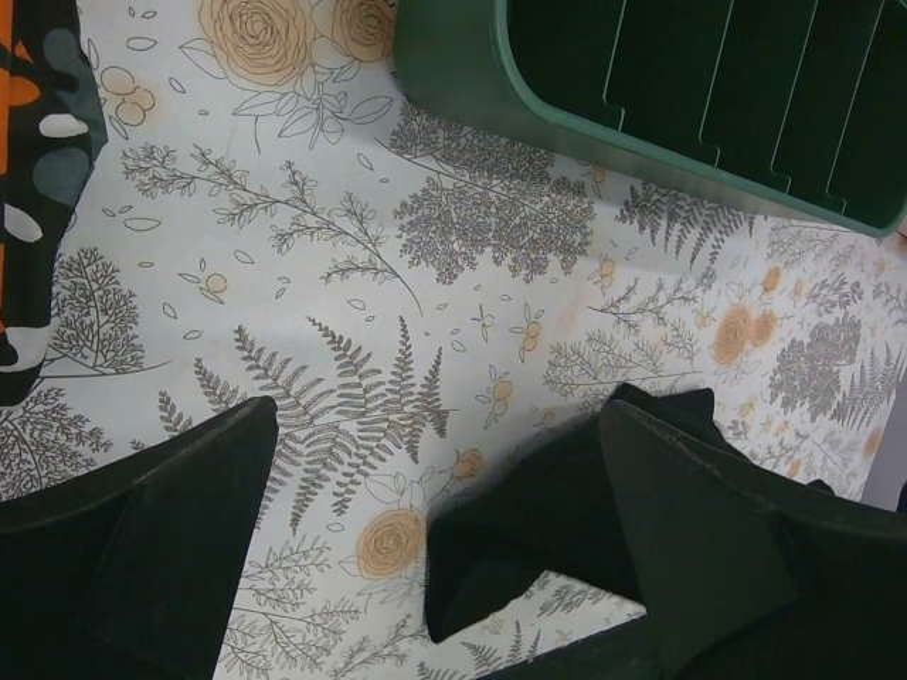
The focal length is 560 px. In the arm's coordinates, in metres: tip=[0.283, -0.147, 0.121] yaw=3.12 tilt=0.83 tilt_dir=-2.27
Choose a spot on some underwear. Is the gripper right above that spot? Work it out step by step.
Underwear: at (567, 524)
Spot straight below the gripper: (301, 334)
Offset right in the picture ≈ 0.134 m
Offset up in the picture ≈ -0.122 m
Picture right, in the arm's axes = (cos(yaw), sin(yaw)) = (cos(3.12), sin(3.12)) = (-1.000, 0.022)
Picture up, in the arm's axes = (-sin(yaw), cos(yaw)) = (-0.022, -1.000)
Move = offset right × picture right + offset up × picture up = 0.134 × (-1.000, 0.022) + (-0.122) × (-0.022, -1.000) = (-0.131, 0.125) m
Goal = tip + move = (0.283, -0.147) + (-0.131, 0.125) = (0.152, -0.022) m
Length of the move = √((-0.131)² + 0.125²) = 0.181 m
Lined up (within 0.02 m)? 0.181 ≥ 0.02, so no
